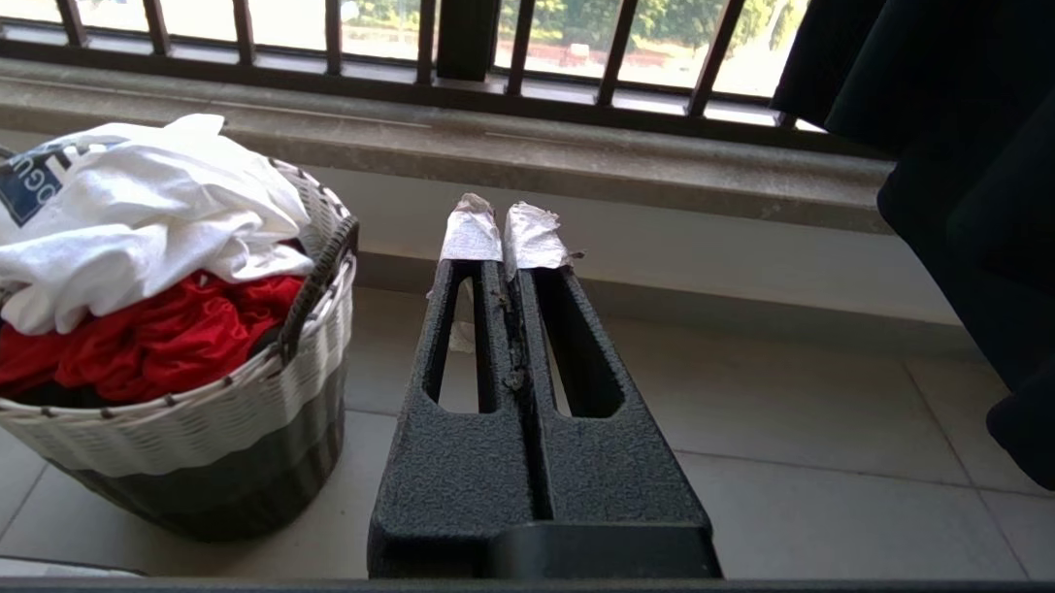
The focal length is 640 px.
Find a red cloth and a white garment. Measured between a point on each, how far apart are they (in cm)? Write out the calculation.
Red cloth: at (148, 351), depth ≈ 49.8 cm
White garment: at (130, 206), depth ≈ 50.3 cm
Difference in the image plane ≈ 11.6 cm
Depth difference = 50.3 − 49.8 = 0.5 cm
Straight-line distance = √(difference in the image plane² + depth difference²) = √(11.6² + 0.5²) = 11.6 cm
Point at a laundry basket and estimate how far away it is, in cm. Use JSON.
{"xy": [213, 458], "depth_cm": 55.0}
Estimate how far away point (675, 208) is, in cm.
86.9
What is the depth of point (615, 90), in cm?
90.4
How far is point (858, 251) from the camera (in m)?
0.904
